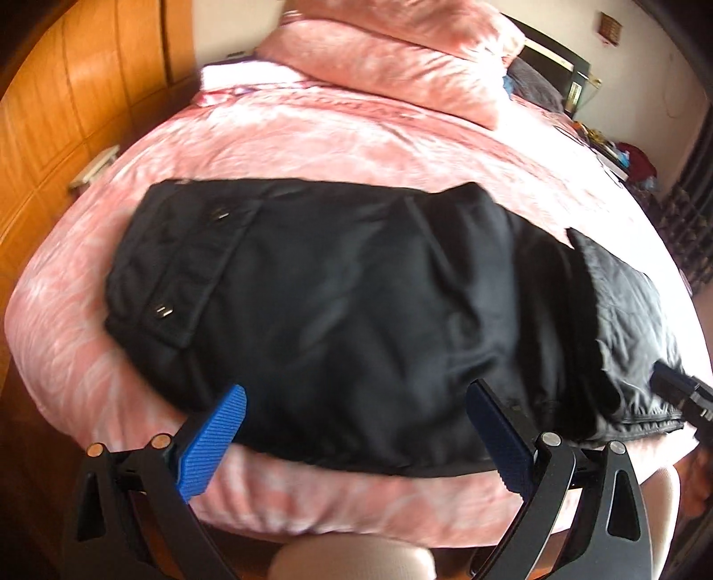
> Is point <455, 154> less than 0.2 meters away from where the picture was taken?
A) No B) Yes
A
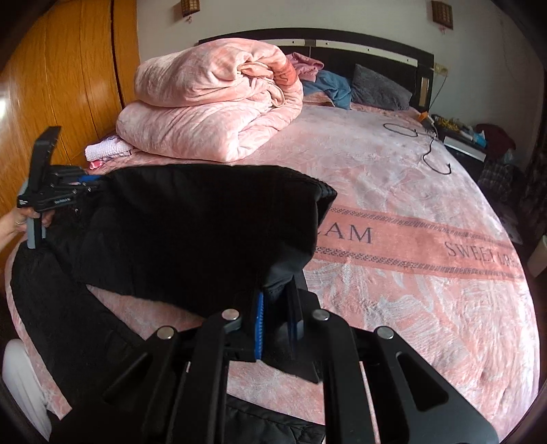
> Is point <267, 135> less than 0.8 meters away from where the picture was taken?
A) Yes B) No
A
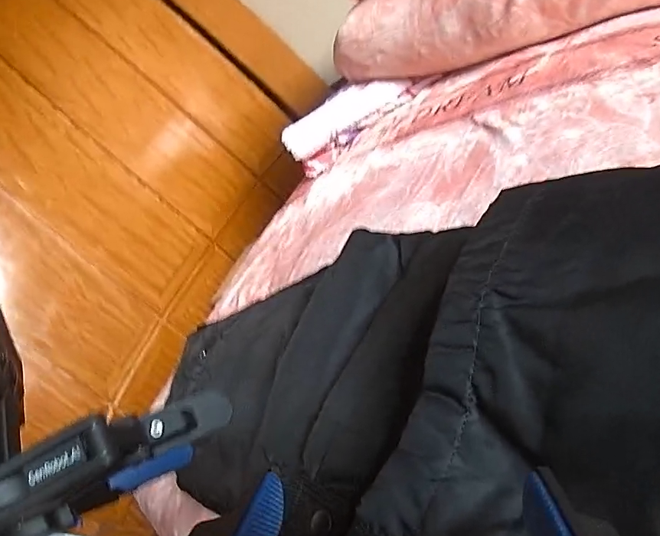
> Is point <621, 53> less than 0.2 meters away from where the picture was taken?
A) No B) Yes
A
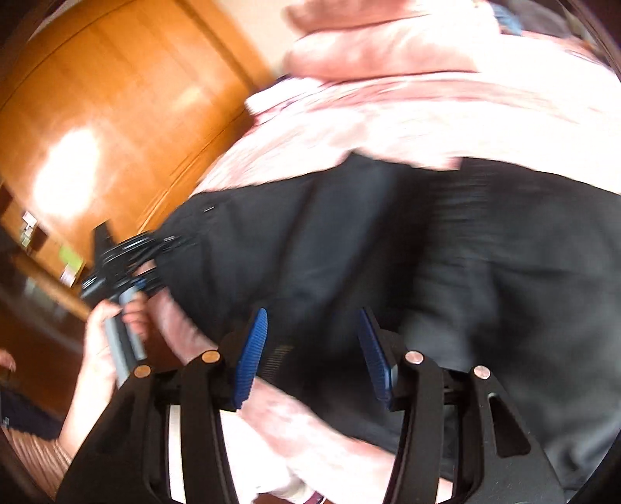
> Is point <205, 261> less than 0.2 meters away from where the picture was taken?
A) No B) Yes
A
